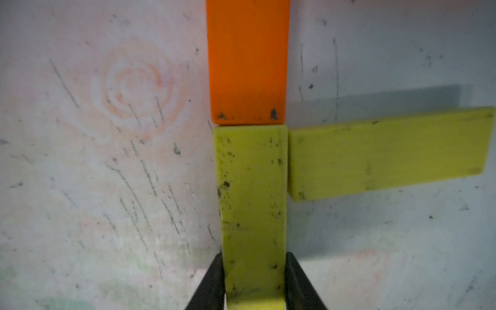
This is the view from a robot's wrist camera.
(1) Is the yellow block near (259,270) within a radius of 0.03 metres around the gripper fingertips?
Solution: yep
